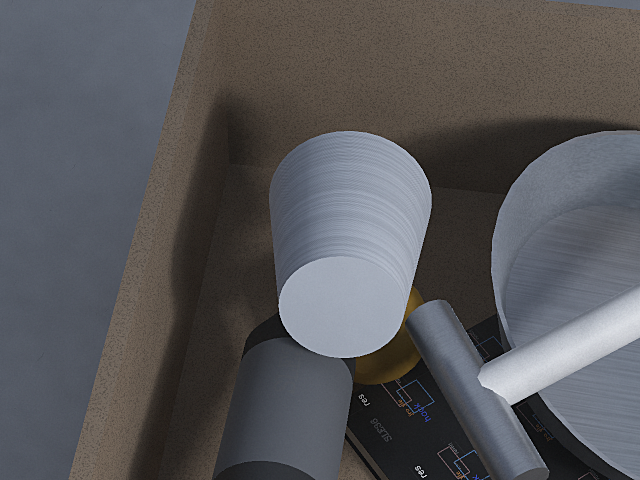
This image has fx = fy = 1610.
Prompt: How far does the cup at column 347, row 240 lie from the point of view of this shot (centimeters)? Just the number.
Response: 80.3

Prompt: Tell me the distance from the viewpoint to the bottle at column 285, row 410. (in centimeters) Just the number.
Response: 80.6

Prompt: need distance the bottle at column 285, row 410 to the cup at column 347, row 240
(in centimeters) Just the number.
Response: 9.0

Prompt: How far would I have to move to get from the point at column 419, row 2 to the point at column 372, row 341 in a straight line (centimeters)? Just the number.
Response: 22.7

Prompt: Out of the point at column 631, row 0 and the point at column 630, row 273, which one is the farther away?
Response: point at column 631, row 0

